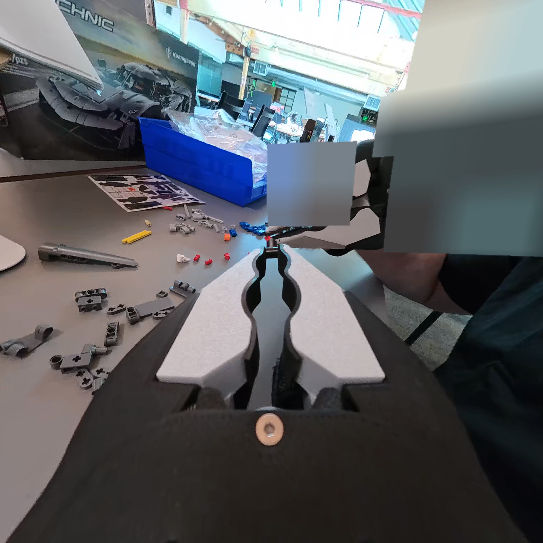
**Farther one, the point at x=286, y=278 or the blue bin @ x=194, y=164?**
Of the point at x=286, y=278 and the blue bin @ x=194, y=164, the more remote from the camera is the blue bin @ x=194, y=164.

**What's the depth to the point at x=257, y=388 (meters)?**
From the viewpoint of this photo, the point at x=257, y=388 is 0.188 m away.

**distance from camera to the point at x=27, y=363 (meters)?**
Along the camera's viewing axis, the point at x=27, y=363 is 0.158 m out.

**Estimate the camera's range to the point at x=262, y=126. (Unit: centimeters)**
In this image, the depth of the point at x=262, y=126 is roughly 307.9 cm.

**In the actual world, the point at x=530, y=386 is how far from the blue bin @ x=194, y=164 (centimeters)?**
The distance from the point at x=530, y=386 to the blue bin @ x=194, y=164 is 58.2 cm.

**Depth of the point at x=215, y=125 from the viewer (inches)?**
From where the picture was taken, the point at x=215, y=125 is about 22.2 in away.

